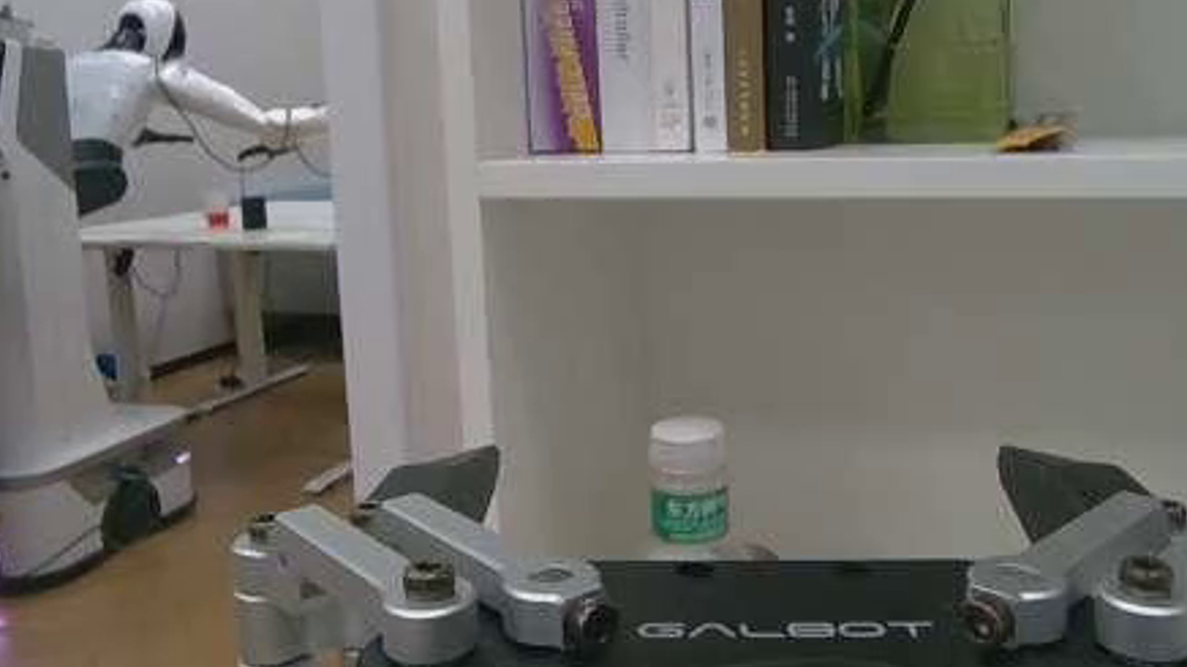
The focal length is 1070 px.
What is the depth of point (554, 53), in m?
0.583
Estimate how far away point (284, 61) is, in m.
5.090
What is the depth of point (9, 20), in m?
2.491
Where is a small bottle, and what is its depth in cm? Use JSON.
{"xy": [692, 485], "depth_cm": 54.8}
